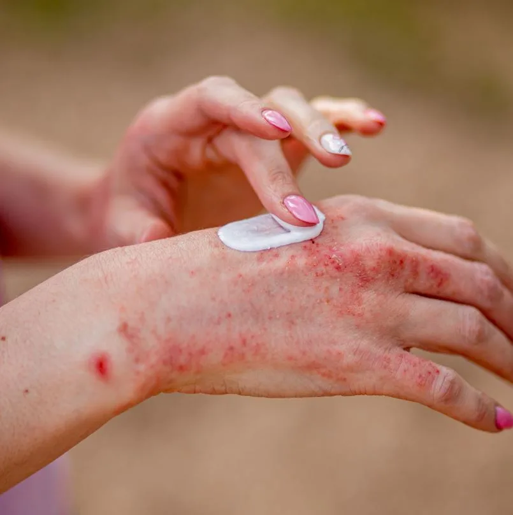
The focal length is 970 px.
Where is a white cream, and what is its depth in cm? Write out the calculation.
Pixel: (267, 233)
Opposite edges: (218, 236), (322, 228)
Size in pixels = √((322 − 218)² + (236 − 228)²) = 104 px
Real size ≈ 3.9 cm
Distance from the camera = focal length × real size / size in pixels = 970 × 3.9 / 104 = 36.4 cm
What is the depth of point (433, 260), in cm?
37.1
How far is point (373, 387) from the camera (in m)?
0.353
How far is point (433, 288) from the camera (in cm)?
36.7
